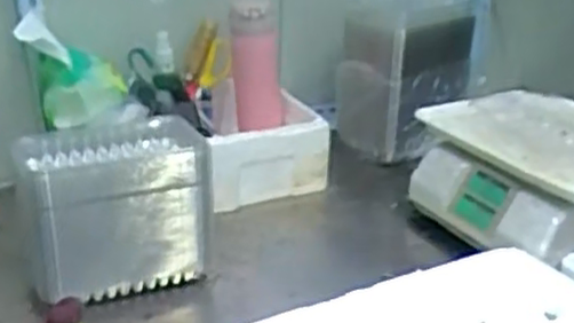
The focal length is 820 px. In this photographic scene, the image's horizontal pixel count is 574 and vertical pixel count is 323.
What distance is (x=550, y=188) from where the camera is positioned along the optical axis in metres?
0.898

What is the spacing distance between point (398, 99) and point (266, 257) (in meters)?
0.390

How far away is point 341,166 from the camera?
1246 millimetres

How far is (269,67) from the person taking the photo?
113.5 cm

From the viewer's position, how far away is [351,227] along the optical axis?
1.085 m

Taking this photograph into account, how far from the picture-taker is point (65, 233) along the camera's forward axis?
814mm

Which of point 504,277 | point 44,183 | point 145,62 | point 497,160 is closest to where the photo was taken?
point 44,183

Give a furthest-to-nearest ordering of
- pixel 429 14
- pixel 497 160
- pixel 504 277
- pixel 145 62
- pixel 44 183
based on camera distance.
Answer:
pixel 429 14 > pixel 145 62 > pixel 497 160 > pixel 504 277 > pixel 44 183

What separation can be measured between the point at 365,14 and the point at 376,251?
454 millimetres

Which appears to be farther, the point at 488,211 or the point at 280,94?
the point at 280,94

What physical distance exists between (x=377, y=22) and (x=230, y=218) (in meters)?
0.464

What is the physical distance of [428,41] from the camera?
3.896ft

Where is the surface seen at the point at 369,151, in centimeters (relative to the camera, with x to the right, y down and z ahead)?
(12.6, -1.5, 124.8)

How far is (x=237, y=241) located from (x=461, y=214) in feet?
0.933

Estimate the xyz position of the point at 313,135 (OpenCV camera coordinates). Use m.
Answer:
(0.036, -0.034, 1.101)

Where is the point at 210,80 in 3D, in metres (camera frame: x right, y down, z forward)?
(-0.109, -0.116, 1.184)

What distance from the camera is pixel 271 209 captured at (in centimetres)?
109.7

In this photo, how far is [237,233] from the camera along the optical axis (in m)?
1.018

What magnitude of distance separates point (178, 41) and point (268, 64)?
0.142 meters

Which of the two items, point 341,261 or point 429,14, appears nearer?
point 341,261

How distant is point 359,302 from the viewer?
2.675 ft

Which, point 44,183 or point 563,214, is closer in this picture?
point 44,183

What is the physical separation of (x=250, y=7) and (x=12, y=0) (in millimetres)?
298
